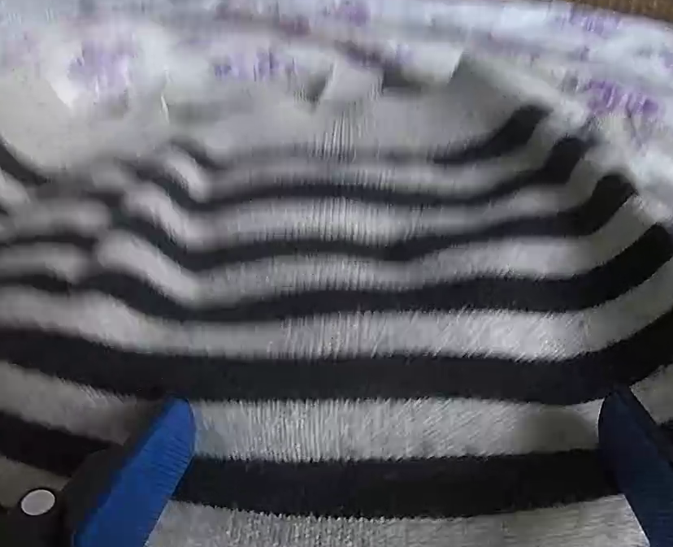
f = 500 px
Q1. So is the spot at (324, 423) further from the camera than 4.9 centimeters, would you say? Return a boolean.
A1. true

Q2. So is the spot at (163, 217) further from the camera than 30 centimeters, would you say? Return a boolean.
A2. false

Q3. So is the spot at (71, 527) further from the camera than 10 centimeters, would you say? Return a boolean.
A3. false

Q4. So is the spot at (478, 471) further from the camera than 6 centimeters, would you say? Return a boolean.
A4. true

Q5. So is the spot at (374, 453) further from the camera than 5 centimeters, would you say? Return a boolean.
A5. true

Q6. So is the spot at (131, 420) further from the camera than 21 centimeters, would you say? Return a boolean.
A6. false

